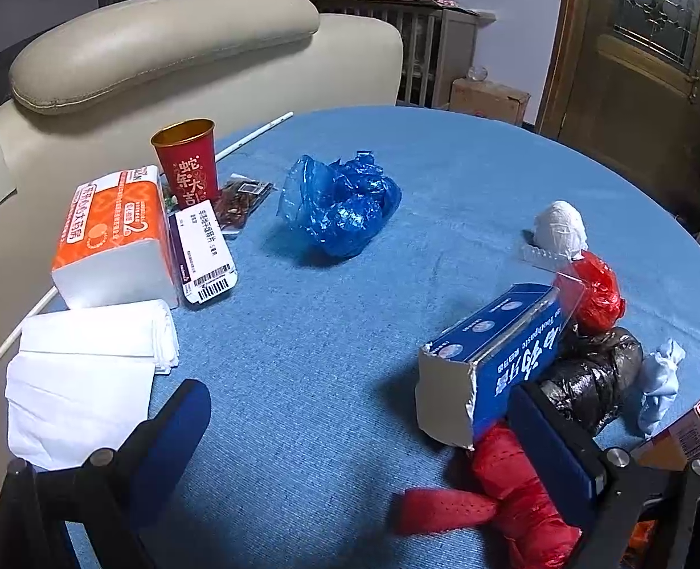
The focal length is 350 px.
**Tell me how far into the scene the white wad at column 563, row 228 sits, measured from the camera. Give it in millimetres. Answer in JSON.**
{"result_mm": 281}

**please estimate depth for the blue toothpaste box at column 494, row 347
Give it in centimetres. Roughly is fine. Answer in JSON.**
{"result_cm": 15}

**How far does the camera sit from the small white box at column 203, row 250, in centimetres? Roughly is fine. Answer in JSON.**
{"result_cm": 27}

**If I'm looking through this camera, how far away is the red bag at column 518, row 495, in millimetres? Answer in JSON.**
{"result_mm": 134}

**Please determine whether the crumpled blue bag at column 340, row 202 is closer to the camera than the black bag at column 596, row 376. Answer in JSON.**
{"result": false}

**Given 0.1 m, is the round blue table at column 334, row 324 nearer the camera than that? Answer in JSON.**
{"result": false}

